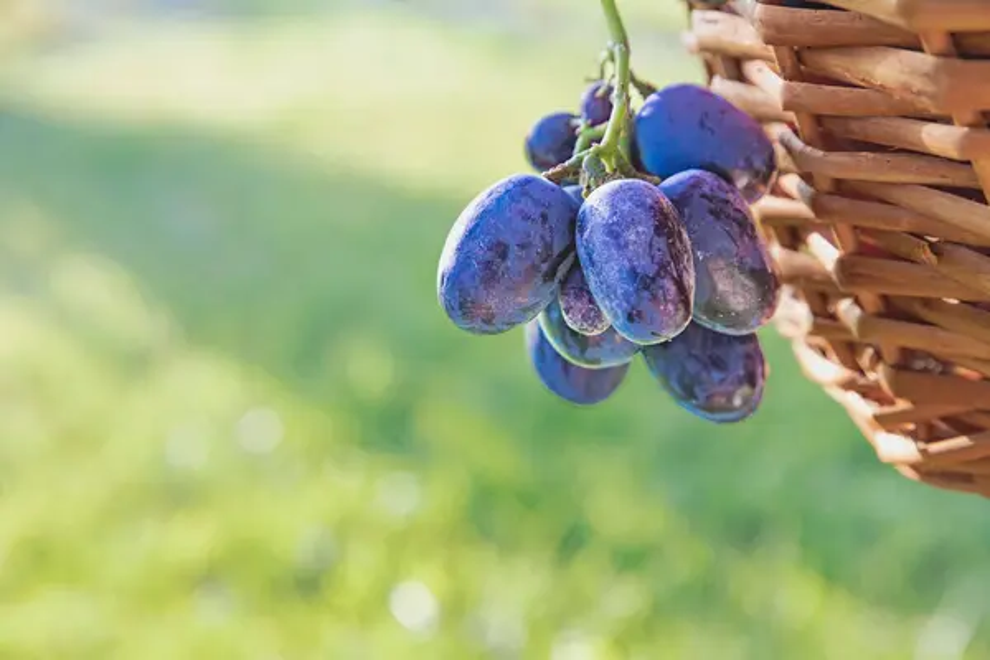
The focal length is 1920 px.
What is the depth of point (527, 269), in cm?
33.2
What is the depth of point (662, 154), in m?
0.360
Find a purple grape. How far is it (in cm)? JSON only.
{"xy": [637, 259], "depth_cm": 31.9}
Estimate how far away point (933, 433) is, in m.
0.356
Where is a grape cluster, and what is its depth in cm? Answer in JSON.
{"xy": [629, 253], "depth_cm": 31.9}
